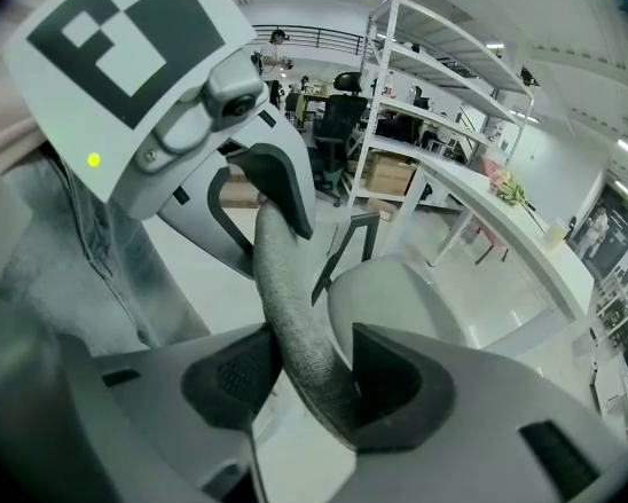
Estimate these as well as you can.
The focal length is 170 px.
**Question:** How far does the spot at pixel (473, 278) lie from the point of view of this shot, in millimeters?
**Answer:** Seen from the camera, the spot at pixel (473, 278) lies at a depth of 1167 millimeters.

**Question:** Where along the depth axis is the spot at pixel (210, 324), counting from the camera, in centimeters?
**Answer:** The estimated depth of the spot at pixel (210, 324) from the camera is 80.4 centimeters.

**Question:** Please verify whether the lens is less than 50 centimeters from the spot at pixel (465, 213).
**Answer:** no

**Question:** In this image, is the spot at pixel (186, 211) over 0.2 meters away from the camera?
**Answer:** no

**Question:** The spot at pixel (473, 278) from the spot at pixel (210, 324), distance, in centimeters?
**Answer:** Between the spot at pixel (473, 278) and the spot at pixel (210, 324), the distance is 195.5 centimeters.

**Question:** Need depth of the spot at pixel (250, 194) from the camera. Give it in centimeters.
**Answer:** From the lens, the spot at pixel (250, 194) is about 150.3 centimeters away.

